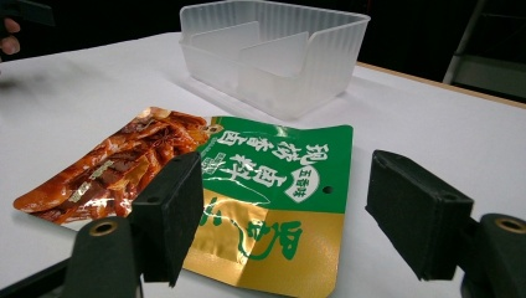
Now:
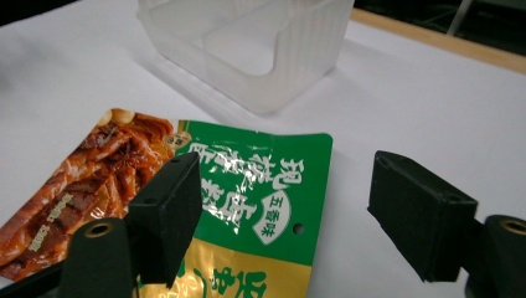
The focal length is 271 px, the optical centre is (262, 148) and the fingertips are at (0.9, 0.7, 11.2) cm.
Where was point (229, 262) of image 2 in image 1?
[263, 217]
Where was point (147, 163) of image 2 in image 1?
[183, 143]
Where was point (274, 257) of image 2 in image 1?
[308, 210]
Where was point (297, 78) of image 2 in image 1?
[317, 91]
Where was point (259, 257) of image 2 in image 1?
[293, 211]
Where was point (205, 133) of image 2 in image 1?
[236, 125]
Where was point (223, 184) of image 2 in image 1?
[256, 159]
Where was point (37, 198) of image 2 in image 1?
[79, 164]
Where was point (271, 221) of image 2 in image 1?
[301, 186]
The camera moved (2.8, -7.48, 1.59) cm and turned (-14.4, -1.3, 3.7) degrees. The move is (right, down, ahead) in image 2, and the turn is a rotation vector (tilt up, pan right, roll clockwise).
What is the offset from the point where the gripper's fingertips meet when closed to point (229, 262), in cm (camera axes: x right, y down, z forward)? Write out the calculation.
Match in image 1: (263, 217)
Lens distortion: small
Corrected for the turn = (263, 217) rotated by (14.4, 1.3, -3.7) degrees = (271, 147)
Parallax in y = 147 - 262 = -115 px
Pixels from centre = 147 - 148 = -1 px
Depth = (focal length * move down - pixels from centre * move ahead) / parallax = (271 * (-7.48) - (-1) * 1.59) / (-115) = (-2027.08 - (-1.59)) / (-115) = -2025.49 / (-115) = 17.6 cm
Right of the camera = (x - centre x) * depth / focal length = (229 - 262) * 17.6 / 271 = -2.1 cm
Down from the camera = (y - centre y) * depth / focal length = (262 - 148) * 17.6 / 271 = 7.4 cm
From the fingertips = (right, down, depth) - fingertips = (-2.1, 7.4, 17.6) - (0.9, 0.7, 11.2) = (-3.0, 6.7, 6.4) cm
Between the fingers? no
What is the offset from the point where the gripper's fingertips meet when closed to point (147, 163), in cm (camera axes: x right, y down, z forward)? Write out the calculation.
Match in image 1: (183, 143)
Lens distortion: small
Corrected for the turn = (183, 143) rotated by (14.4, 1.3, -3.7) degrees = (185, 79)
Parallax in y = 79 - 163 = -84 px
Pixels from centre = 79 - 148 = -69 px
Depth = (focal length * move down - pixels from centre * move ahead) / parallax = (271 * (-7.48) - (-69) * 1.59) / (-84) = (-2027.08 - (-109.71)) / (-84) = -1917.37 / (-84) = 22.8 cm
Right of the camera = (x - centre x) * depth / focal length = (147 - 262) * 22.8 / 271 = -9.7 cm
Down from the camera = (y - centre y) * depth / focal length = (163 - 148) * 22.8 / 271 = 1.3 cm
From the fingertips = (right, down, depth) - fingertips = (-9.7, 1.3, 22.8) - (0.9, 0.7, 11.2) = (-10.6, 0.6, 11.6) cm
Between the fingers? no
